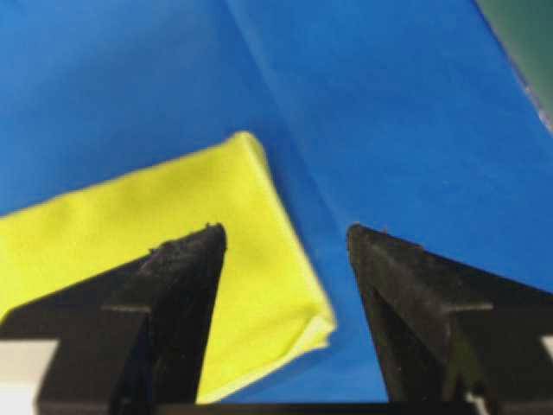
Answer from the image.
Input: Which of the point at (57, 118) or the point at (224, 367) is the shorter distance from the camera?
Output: point at (224, 367)
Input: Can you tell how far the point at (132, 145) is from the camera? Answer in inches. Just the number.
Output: 13.9
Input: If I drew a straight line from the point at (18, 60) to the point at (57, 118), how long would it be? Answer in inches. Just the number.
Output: 2.1
